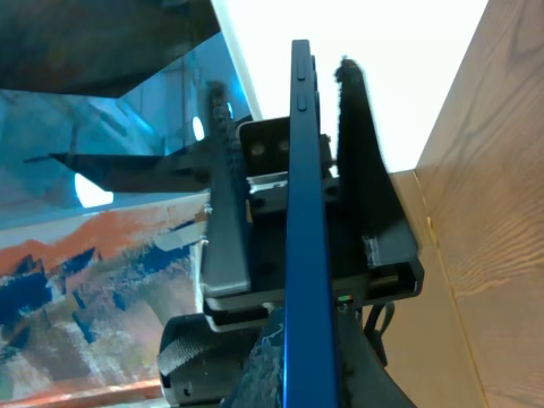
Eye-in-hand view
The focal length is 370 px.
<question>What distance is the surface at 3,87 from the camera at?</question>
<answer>63.5 cm.</answer>
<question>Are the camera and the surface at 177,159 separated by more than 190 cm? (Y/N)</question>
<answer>N.</answer>
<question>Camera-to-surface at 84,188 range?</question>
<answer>97.0 cm.</answer>
